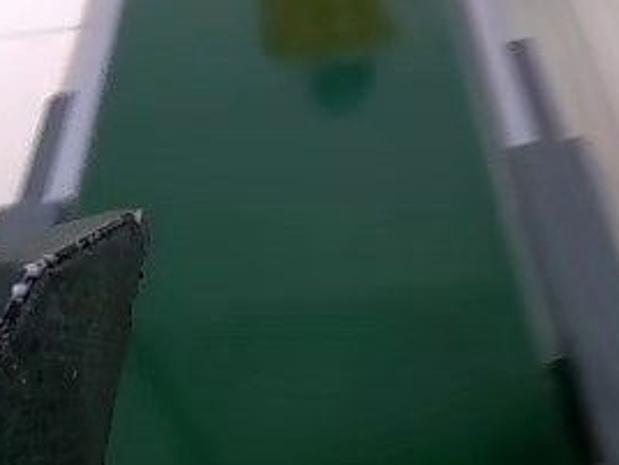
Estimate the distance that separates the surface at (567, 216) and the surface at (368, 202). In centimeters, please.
Approx. 3.5 cm
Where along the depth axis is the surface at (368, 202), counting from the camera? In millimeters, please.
Approx. 162 mm
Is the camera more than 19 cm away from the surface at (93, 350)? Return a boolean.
False
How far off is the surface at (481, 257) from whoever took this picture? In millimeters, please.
Approx. 150 mm
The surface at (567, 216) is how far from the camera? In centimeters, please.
Approx. 15.3 cm
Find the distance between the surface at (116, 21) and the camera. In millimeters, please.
Approx. 219 mm
